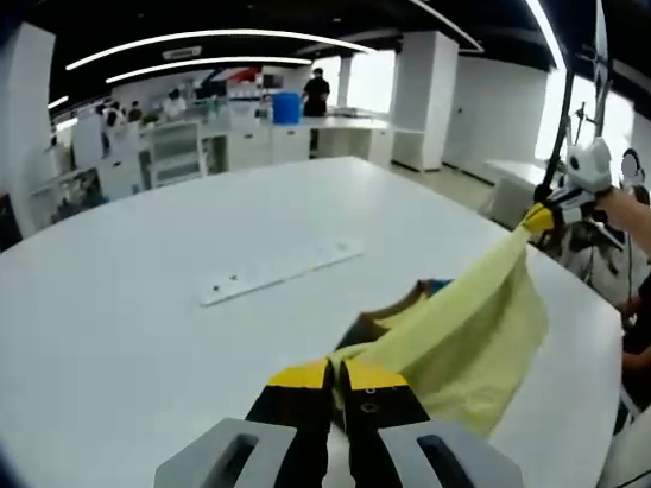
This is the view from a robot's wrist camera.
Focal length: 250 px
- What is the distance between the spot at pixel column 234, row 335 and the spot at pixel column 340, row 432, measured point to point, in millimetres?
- 151 millimetres.
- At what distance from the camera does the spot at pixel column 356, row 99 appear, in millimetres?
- 4642 millimetres.
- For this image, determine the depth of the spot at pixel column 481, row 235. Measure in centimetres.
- 55.1 centimetres.
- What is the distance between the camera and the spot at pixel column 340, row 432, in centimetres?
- 17.9 centimetres.
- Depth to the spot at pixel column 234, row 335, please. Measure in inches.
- 9.9 inches.
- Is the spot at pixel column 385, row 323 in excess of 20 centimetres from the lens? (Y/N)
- Y.
